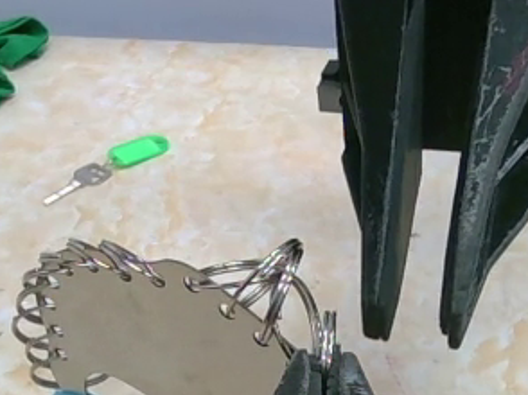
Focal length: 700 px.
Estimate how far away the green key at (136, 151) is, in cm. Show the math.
Real size ≈ 4.8 cm
Endpoints: (108, 161), (168, 140)
Size in the image = √((168 - 108)² + (161 - 140)²) = 64 px
Distance = focal length · real size / size in the image = 700 · 4.8 / 64 = 52.5 cm
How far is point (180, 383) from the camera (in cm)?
16.9
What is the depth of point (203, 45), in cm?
67.0
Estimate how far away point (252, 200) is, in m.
0.47
